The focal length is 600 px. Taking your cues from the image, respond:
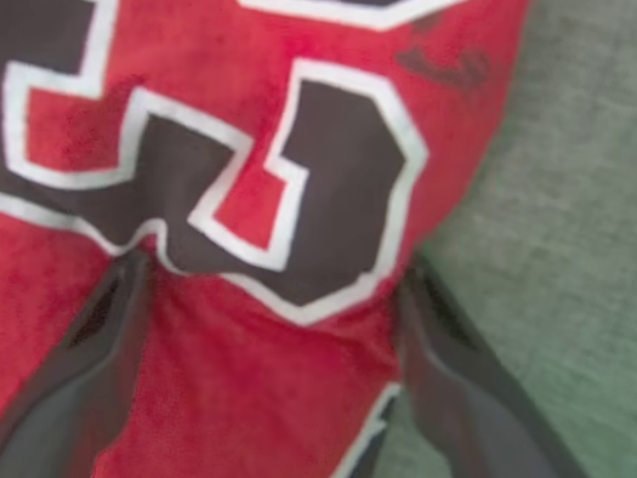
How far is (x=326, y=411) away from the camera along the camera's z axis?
0.343ft

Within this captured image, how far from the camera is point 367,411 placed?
0.104 m

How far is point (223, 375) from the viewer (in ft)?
0.348

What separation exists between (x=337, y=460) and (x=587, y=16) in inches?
3.17

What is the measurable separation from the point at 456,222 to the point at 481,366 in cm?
2.4

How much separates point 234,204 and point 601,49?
5.7 centimetres

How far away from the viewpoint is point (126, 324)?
88mm

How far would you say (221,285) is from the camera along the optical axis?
3.94 inches

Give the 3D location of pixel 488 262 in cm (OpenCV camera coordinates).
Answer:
(2.6, 0.4, 9.7)

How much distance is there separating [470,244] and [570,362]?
0.024 m

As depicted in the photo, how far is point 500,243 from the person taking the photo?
0.315 ft

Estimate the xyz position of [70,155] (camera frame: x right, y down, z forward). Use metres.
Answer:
(-0.037, -0.012, 0.086)

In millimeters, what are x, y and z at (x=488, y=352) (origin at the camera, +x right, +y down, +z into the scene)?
(23, 16, 85)

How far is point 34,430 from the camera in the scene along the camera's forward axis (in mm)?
69

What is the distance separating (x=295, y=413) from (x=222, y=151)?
4.8cm

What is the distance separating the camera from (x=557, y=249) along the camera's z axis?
94 mm

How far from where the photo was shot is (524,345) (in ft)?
0.320
